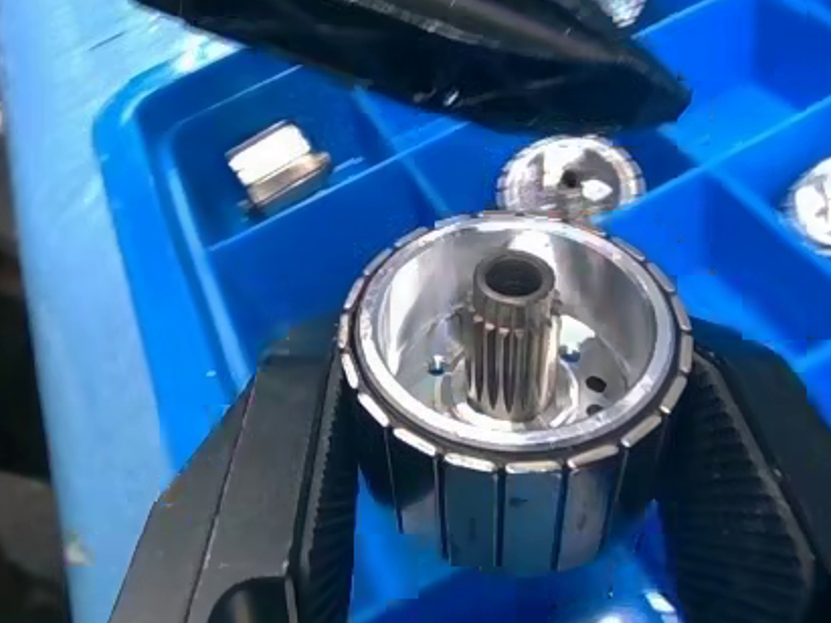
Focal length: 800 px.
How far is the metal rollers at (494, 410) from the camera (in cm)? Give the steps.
Actual size ≈ 3.9 cm
Endpoints: (450, 558), (552, 222)
Apparent size = sqrt((552 - 450)^2 + (558 - 222)^2) = 351 px
Depth = focal length * actual size / apparent size = 800 * 3.9 / 351 = 8.9 cm
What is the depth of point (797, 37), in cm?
20.7
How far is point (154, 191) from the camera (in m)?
0.18
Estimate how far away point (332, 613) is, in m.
0.07
